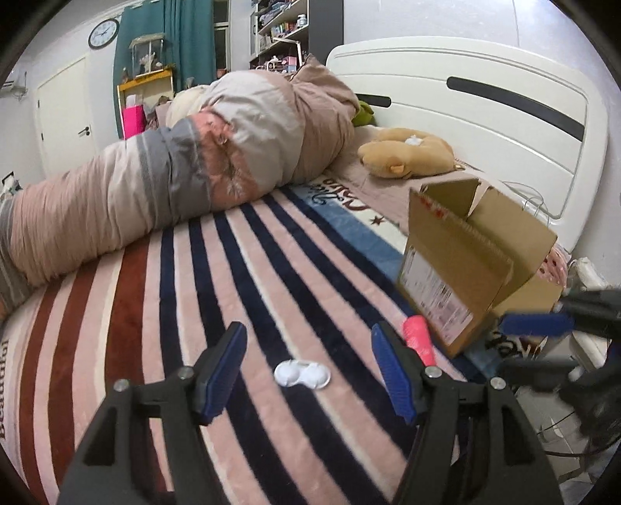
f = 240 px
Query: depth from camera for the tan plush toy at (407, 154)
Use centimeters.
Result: 49.8 cm.
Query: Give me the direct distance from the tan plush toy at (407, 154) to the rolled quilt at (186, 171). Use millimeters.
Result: Around 515 mm, point to point.
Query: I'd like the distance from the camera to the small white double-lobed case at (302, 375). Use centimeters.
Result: 24.6 cm or so.
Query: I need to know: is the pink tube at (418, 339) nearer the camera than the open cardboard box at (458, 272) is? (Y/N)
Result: N
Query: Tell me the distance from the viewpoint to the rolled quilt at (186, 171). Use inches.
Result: Estimated at 17.7 in.
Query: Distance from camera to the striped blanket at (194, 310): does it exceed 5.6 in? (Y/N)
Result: Y
